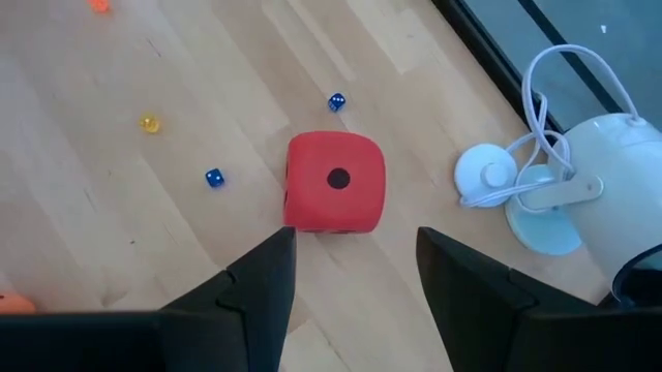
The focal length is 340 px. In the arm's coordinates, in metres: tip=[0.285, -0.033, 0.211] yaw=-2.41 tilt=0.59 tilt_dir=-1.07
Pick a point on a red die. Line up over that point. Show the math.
Red die: at (333, 194)
Spot straight below the gripper: (304, 252)
Gap right in the picture ≈ 0.016 m
Gap up in the picture ≈ 0.043 m
Picture right, in the arm's axes = (cos(yaw), sin(yaw)) = (cos(-2.41), sin(-2.41)) = (-0.744, -0.668)
Picture up, in the arm's axes = (-sin(yaw), cos(yaw)) = (0.668, -0.744)
Move = gap right * picture right + gap up * picture up = 0.016 * (-0.744, -0.668) + 0.043 * (0.668, -0.744) = (0.017, -0.043) m
New position = tip + move = (0.285, -0.033) + (0.017, -0.043) = (0.302, -0.076) m
Length of the move = sqrt(0.017^2 + (-0.043)^2) = 0.046 m
Lined up before the move (within 0.02 m)? 0.046 >= 0.02, so no
